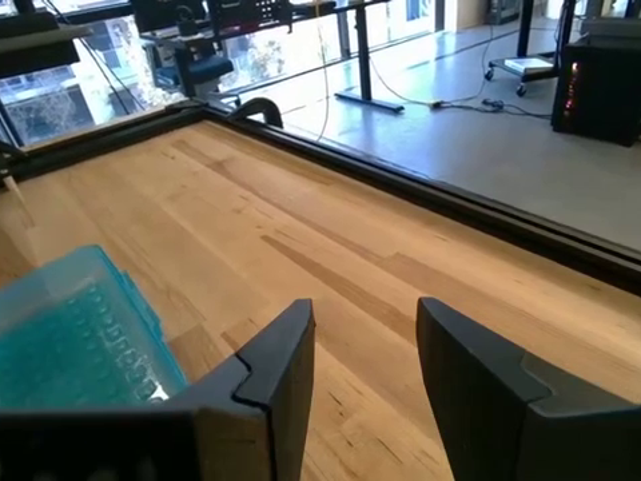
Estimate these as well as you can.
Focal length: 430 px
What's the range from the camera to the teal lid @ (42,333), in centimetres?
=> 34.5 centimetres
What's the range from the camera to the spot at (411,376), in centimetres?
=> 27.4 centimetres
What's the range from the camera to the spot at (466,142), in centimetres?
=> 265.9 centimetres
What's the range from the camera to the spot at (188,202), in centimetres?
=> 51.6 centimetres
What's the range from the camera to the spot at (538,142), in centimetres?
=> 253.3 centimetres
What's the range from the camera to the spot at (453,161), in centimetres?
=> 245.8 centimetres
